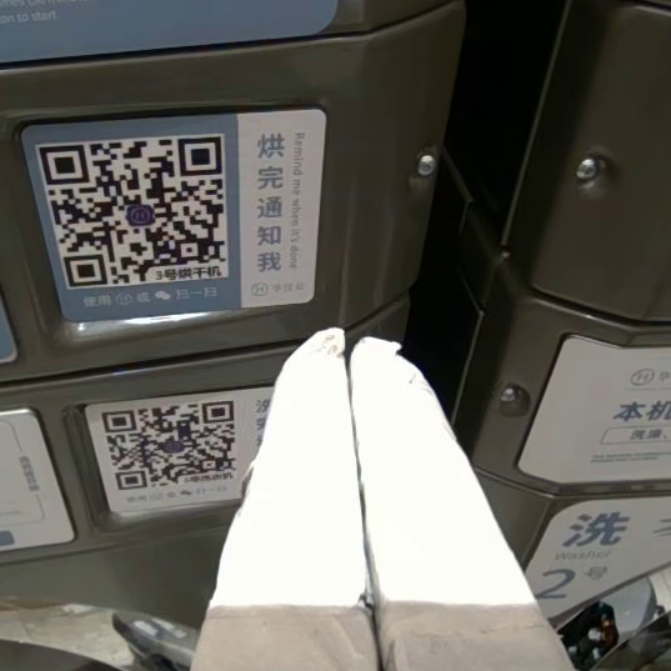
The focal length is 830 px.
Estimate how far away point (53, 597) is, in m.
0.47
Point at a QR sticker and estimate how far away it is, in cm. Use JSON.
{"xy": [135, 189], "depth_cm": 28.3}
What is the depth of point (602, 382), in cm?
39.8
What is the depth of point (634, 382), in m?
0.40
